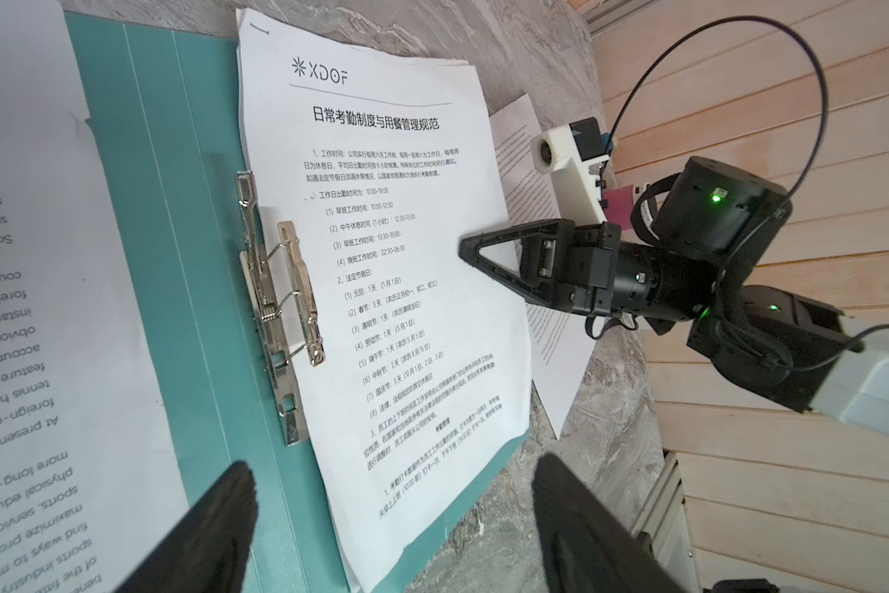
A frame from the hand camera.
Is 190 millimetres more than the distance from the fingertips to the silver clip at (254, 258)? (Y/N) Y
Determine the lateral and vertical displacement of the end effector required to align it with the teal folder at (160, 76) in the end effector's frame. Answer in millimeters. 108 millimetres left, 74 millimetres up
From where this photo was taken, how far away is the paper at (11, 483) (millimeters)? 135 millimetres
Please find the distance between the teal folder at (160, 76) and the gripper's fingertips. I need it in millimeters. 194 millimetres
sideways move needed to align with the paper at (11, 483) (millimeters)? 130 millimetres left
